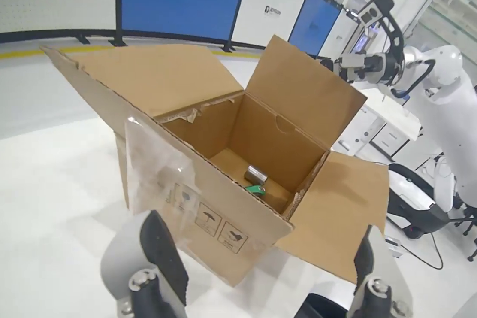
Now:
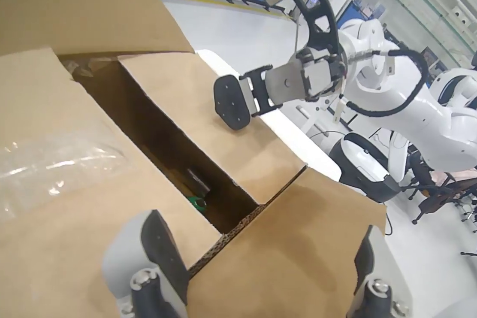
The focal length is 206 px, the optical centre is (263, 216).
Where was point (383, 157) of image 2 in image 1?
[428, 186]
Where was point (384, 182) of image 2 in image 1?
[430, 210]
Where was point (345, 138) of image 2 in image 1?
[387, 168]
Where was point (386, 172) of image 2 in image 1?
[432, 201]
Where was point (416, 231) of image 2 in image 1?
[472, 269]
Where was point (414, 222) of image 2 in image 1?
[469, 259]
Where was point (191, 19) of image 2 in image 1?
[250, 71]
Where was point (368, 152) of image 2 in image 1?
[411, 181]
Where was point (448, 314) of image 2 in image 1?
[468, 303]
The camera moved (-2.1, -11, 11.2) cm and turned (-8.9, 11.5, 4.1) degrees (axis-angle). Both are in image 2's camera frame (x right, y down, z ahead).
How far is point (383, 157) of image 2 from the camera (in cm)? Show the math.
In image 1: (428, 186)
Lens distortion: too large to triangulate
Depth ~ 184.6 cm
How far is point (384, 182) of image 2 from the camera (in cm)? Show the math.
In image 1: (430, 210)
Lens distortion: too large to triangulate
Depth ~ 169.4 cm
